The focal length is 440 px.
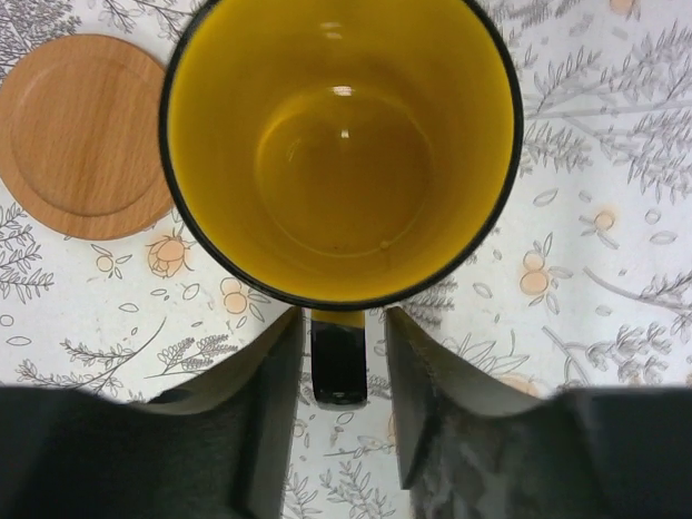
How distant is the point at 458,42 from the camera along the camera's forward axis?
11.6 cm

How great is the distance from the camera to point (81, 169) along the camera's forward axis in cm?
19.3

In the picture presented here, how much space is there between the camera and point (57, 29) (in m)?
0.196

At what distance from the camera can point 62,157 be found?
0.193 m

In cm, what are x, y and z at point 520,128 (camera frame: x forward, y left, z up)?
(10.4, -4.2, 3.1)

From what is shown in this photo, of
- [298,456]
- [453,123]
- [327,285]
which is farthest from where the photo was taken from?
[298,456]

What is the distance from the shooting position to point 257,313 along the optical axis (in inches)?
7.99

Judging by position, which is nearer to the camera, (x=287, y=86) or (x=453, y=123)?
(x=453, y=123)

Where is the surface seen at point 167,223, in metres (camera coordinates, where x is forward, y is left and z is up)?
(0.201, 0.082, 0.017)

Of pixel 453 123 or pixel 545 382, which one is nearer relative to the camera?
pixel 453 123

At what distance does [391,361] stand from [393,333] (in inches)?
0.49

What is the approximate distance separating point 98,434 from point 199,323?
17.5 cm

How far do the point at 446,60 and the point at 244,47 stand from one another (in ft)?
0.192

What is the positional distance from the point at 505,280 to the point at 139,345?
0.174 meters

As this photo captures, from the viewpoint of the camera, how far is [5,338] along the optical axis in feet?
0.673

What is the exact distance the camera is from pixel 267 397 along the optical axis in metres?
0.087

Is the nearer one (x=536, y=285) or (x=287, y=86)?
(x=287, y=86)

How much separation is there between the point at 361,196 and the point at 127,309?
12.1cm

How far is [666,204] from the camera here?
0.198 meters

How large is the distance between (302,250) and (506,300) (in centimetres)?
9.8

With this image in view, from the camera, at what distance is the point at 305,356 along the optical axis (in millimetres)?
204

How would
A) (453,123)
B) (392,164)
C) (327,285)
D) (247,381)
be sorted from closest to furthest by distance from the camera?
1. (247,381)
2. (327,285)
3. (453,123)
4. (392,164)

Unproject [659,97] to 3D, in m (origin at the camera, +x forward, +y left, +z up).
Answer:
(0.195, -0.142, 0.073)
